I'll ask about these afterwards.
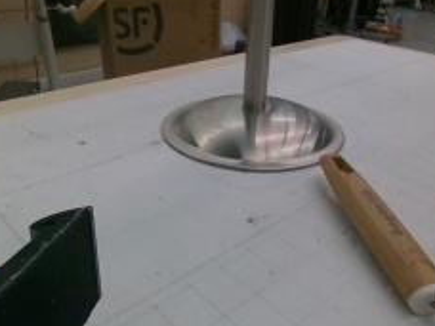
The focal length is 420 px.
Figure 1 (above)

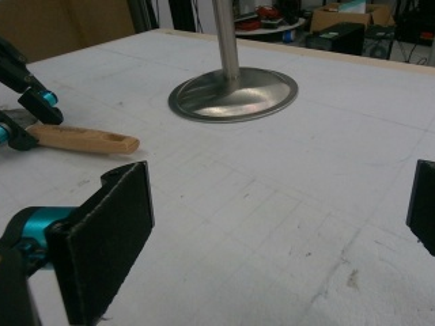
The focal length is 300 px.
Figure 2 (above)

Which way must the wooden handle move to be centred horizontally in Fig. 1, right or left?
left
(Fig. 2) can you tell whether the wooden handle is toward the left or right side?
left
